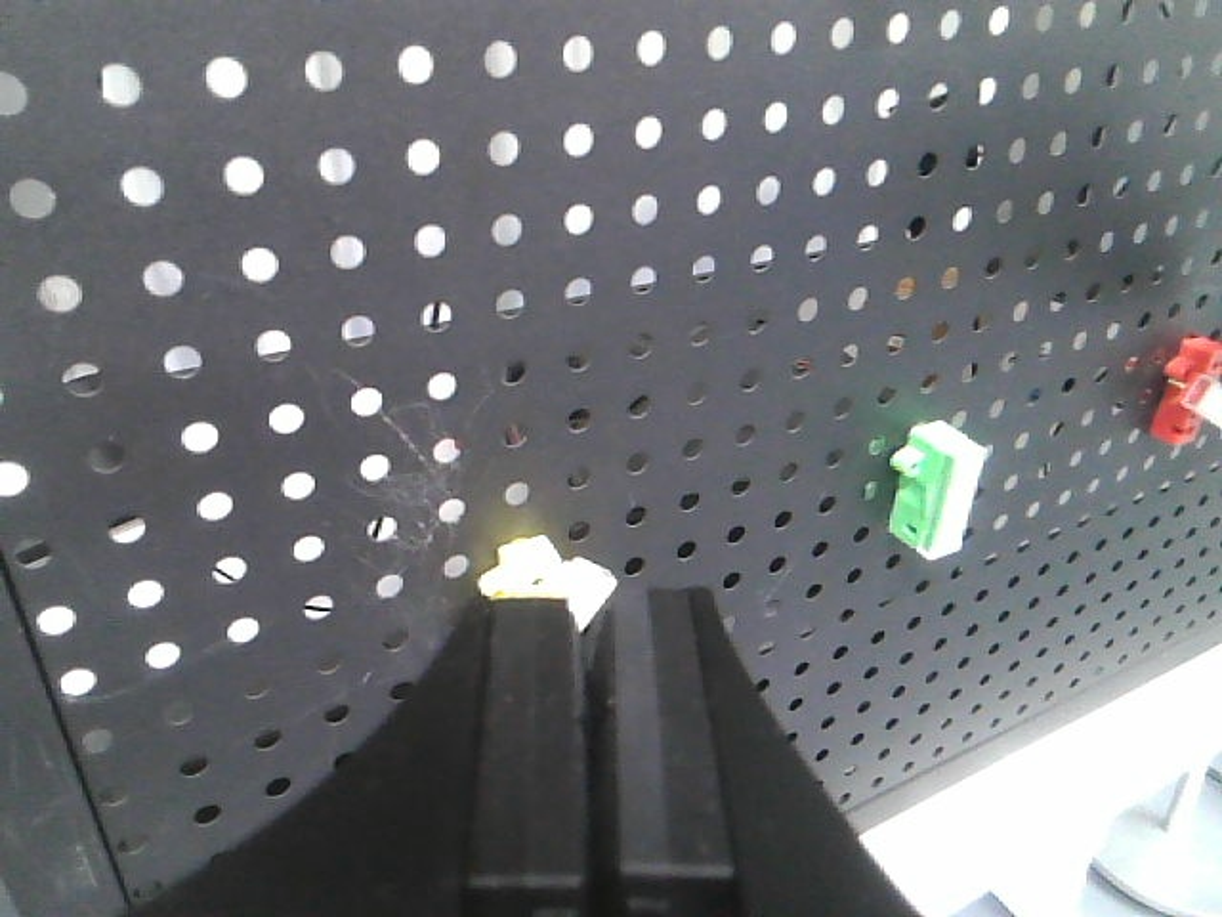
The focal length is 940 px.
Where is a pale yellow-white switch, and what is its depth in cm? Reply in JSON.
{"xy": [545, 570], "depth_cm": 21.8}
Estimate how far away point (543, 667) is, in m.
0.09
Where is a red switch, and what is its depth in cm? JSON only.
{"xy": [1188, 388], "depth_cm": 30.8}
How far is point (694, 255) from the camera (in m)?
0.21
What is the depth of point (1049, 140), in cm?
24.6
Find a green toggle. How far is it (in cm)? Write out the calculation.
Pixel: (936, 488)
Endpoints: (912, 547), (949, 425)
Size in the image = √((949 − 912)² + (547 − 425)²) = 127 px
Physical size ≈ 3.7 cm
Distance = focal length × physical size / size in the image = 940 × 3.7 / 127 = 27.4 cm
